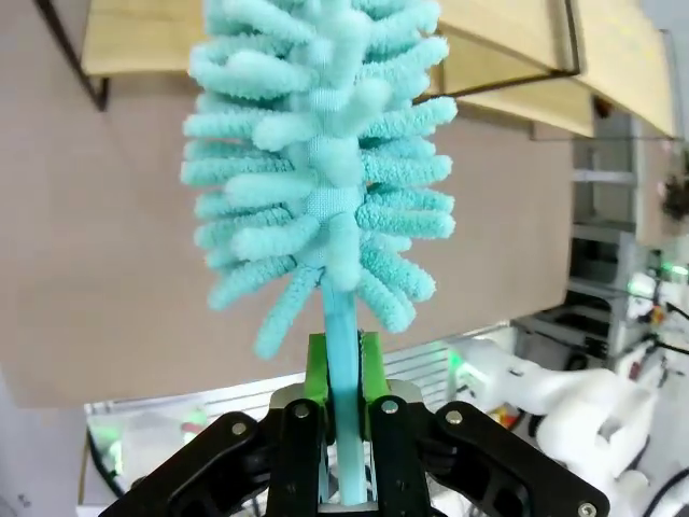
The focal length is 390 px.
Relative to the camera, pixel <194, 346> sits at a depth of 517 millimetres.
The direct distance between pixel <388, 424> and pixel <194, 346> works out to 479 millimetres.
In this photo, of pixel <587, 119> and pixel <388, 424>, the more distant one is pixel <587, 119>.
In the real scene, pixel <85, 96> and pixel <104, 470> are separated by 621 millimetres, point to point.
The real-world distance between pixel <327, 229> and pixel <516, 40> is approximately 266 millimetres.
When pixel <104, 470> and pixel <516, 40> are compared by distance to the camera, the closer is pixel <516, 40>.
